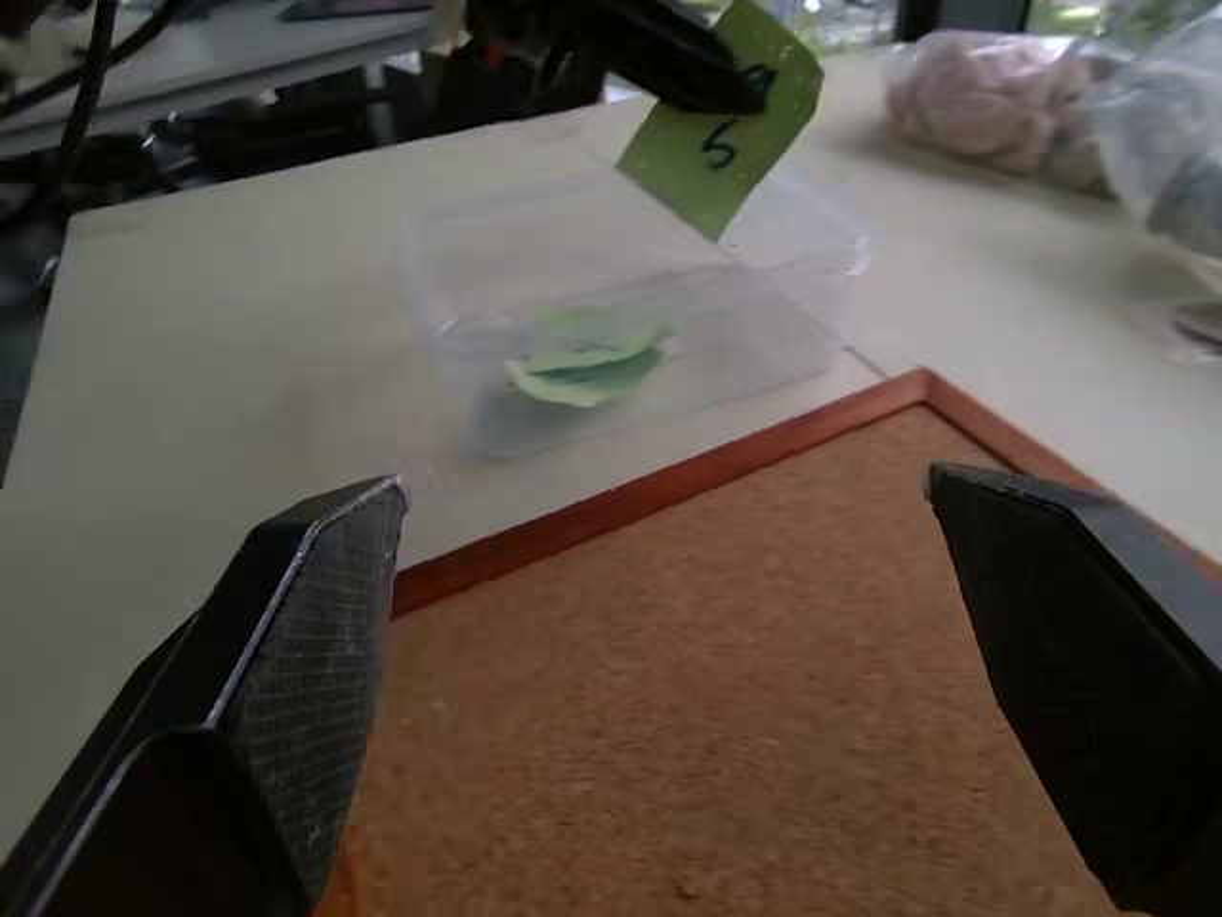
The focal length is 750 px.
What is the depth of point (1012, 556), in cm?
8.0
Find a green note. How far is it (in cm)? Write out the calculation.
Location: (583, 386)
Opposite edges: (516, 386), (645, 376)
Apparent span = √((645 - 516)² + (386 - 376)²) = 129 px
True span ≈ 5.6 cm
Depth = focal length · true span / apparent span = 750 · 5.6 / 129 = 32.6 cm
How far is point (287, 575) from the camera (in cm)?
6.7
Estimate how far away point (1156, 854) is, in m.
0.061
